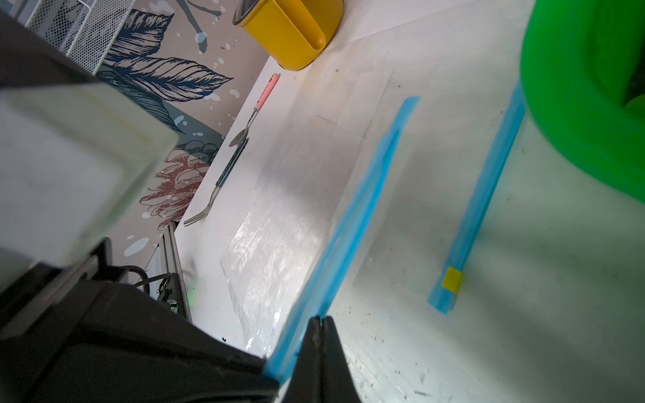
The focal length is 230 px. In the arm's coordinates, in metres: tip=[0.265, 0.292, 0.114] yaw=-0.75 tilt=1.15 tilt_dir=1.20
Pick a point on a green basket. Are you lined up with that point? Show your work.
Green basket: pixel (585, 37)
Spot straight below the gripper: (413, 336)
Error right in the picture: about 0.115 m
Error up in the picture: about 0.083 m
Picture right, in the arm's axes = (cos(yaw), sin(yaw)) = (cos(-0.75), sin(-0.75)) = (0.732, -0.682)
Picture up, in the arm's axes = (-sin(yaw), cos(yaw)) = (0.682, 0.732)
Move = error right * picture right + error up * picture up = 0.115 * (0.732, -0.682) + 0.083 * (0.682, 0.732) = (0.141, -0.018) m
Target = tip + move = (0.265, 0.292) + (0.141, -0.018) = (0.406, 0.274) m
Length of the move = sqrt(0.141^2 + (-0.018)^2) = 0.142 m
Lined up (within 0.02 m)? 0.142 >= 0.02, so no
